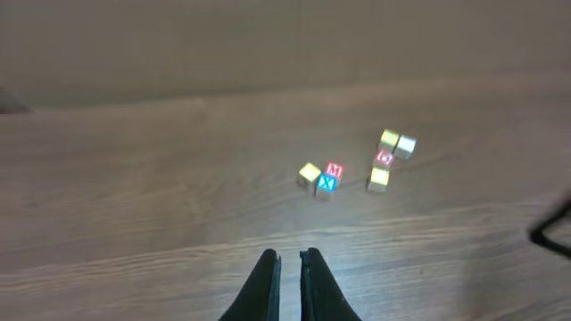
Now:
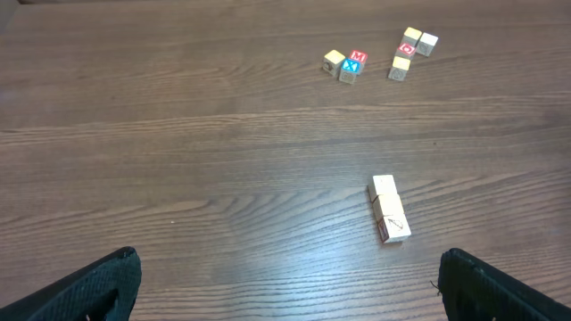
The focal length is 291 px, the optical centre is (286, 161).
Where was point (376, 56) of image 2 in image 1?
[353, 164]
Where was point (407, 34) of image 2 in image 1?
[383, 139]
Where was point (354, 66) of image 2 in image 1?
[331, 183]
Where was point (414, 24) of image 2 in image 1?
[392, 123]
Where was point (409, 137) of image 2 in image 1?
[394, 266]
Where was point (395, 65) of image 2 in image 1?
[373, 179]
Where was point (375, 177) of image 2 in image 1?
out of view
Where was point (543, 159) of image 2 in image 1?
[541, 285]
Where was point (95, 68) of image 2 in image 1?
[54, 192]
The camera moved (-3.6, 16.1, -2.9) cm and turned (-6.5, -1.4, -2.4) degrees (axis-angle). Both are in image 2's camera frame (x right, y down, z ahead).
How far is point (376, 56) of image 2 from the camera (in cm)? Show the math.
Match in image 1: (353, 164)
Lens distortion: small
Corrected for the turn = (353, 164) rotated by (6.5, 1.4, 2.4) degrees = (361, 134)
Disparity in y = 134 - 56 = 78 px
Pixels from centre = 134 - 161 = -27 px
Depth = (focal length · move down - pixels from centre · move ahead) / disparity = (291 · 16.1 - (-27) · (-2.9)) / 78 = (4685.1 - 78.3) / 78 = 4606.8 / 78 = 59.1 cm
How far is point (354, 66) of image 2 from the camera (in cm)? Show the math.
Match in image 1: (331, 183)
Lens distortion: small
Corrected for the turn = (331, 183) rotated by (6.5, 1.4, 2.4) degrees = (338, 152)
Disparity in y = 152 - 66 = 86 px
Pixels from centre = 152 - 161 = -9 px
Depth = (focal length · move down - pixels from centre · move ahead) / disparity = (291 · 16.1 - (-9) · (-2.9)) / 86 = (4685.1 - 26.1) / 86 = 4659 / 86 = 54.2 cm
